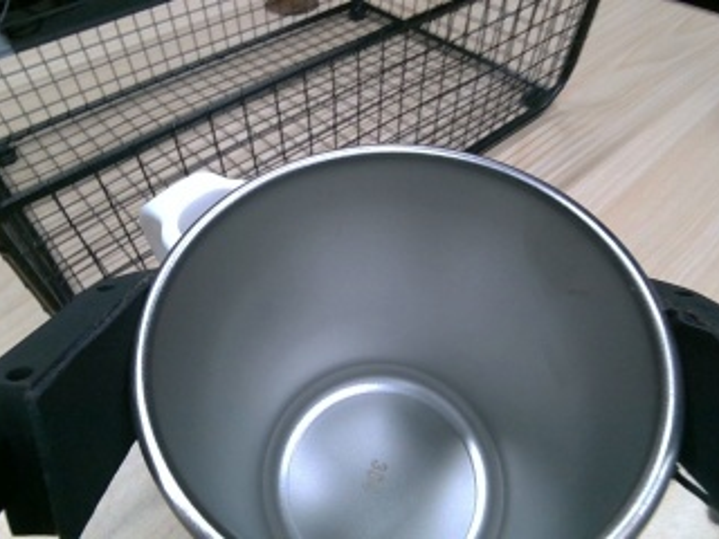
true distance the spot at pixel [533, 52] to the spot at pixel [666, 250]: 0.185 m
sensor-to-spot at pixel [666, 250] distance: 0.256 m
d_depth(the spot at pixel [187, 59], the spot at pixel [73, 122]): 0.054 m
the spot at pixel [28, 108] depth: 0.330 m
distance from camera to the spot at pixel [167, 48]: 0.384 m
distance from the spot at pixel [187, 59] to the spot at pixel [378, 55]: 0.149 m
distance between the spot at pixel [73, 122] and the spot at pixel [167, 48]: 0.109 m
